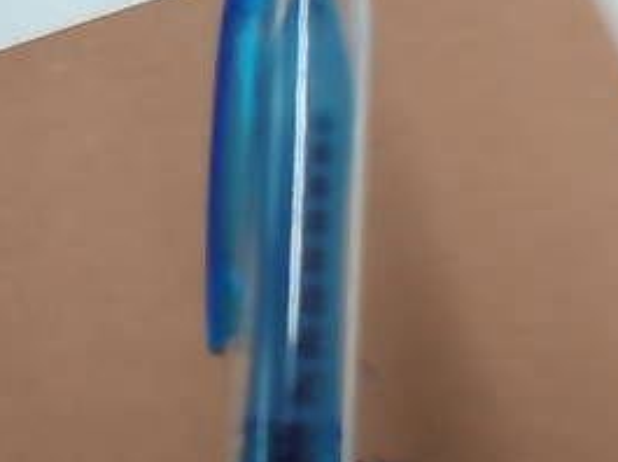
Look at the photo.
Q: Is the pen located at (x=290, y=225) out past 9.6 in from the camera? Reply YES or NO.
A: NO.
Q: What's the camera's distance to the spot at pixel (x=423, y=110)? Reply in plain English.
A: That's 8.9 in.
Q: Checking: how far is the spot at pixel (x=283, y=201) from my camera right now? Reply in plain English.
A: Around 4.1 in.
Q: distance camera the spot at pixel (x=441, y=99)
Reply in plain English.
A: Looks like 8.9 in.
